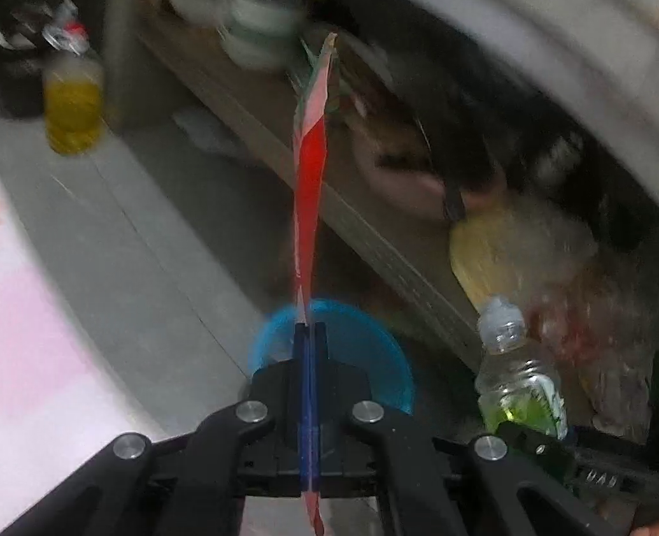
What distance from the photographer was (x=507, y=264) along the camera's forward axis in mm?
503

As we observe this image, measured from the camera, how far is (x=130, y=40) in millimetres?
737

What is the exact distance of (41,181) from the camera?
2.526 feet

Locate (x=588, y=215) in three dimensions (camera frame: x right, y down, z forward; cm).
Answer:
(50.2, -9.2, 63.2)

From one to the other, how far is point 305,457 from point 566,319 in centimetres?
50.1

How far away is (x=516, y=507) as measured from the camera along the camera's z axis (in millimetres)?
55

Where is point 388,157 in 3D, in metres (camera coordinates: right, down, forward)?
(0.070, -0.127, 0.439)

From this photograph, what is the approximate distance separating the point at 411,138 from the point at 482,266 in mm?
201

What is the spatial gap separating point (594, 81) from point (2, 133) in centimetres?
129.7

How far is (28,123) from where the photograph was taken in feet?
2.755

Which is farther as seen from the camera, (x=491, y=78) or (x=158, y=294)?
(x=158, y=294)

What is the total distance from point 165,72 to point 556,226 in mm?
991

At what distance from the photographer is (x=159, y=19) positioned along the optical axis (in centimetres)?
70.5

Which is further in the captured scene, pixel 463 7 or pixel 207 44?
pixel 207 44

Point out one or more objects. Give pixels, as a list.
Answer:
- red snack bag [309, 191]

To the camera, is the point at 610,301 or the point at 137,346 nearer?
the point at 610,301

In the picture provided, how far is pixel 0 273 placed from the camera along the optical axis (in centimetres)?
20.5

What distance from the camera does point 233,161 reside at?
41.53 inches
